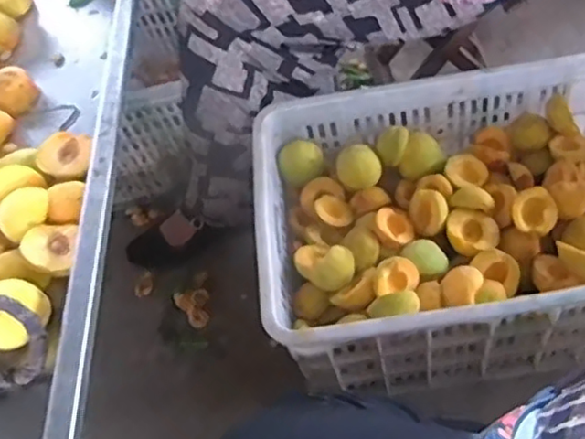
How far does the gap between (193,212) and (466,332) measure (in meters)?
0.504

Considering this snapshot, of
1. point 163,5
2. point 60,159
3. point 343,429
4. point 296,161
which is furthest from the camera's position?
point 163,5

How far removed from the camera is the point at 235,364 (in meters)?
1.012

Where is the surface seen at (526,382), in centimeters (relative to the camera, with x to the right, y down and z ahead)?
(35.7, 25.0, 91.7)

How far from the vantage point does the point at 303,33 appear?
0.862m

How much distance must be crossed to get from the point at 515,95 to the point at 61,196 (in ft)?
2.014

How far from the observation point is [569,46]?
1229 millimetres

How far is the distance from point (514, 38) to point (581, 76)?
1.374 feet

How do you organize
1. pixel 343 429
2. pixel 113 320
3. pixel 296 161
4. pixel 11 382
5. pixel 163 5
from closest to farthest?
pixel 343 429, pixel 11 382, pixel 296 161, pixel 113 320, pixel 163 5

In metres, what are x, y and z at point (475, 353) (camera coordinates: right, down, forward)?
(0.250, 0.183, 0.825)

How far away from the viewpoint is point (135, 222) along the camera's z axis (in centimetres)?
116.7

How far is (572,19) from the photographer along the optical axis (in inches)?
48.59

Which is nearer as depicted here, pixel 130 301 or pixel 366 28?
pixel 366 28

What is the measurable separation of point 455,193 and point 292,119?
0.256 metres

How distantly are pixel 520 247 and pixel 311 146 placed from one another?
339 millimetres

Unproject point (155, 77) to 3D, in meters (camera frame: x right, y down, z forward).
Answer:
(-0.271, -0.287, 1.270)

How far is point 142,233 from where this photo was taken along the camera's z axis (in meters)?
1.160

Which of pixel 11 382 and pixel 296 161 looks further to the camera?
pixel 296 161

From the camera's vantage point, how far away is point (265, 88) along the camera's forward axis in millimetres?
908

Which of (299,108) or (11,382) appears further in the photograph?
(299,108)

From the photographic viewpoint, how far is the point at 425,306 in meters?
0.722

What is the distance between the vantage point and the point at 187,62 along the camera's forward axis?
0.853 metres

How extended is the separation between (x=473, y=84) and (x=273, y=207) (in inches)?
13.25
